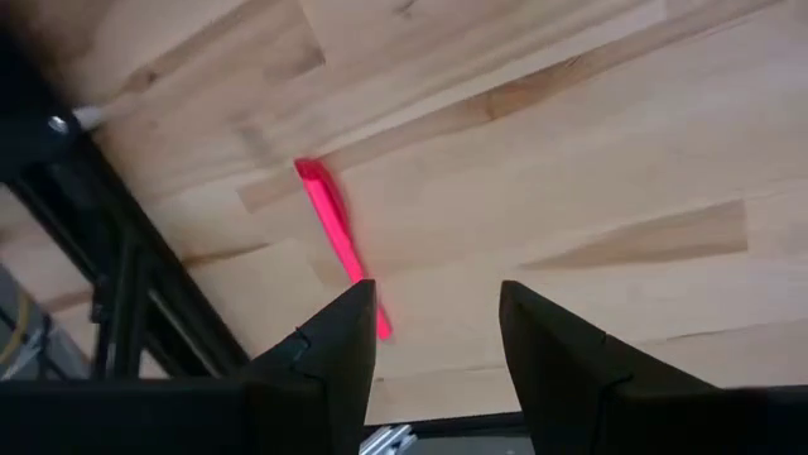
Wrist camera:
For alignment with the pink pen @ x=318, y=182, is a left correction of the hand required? Yes.
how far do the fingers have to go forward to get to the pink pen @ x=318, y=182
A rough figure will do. Roughly 14 centimetres.
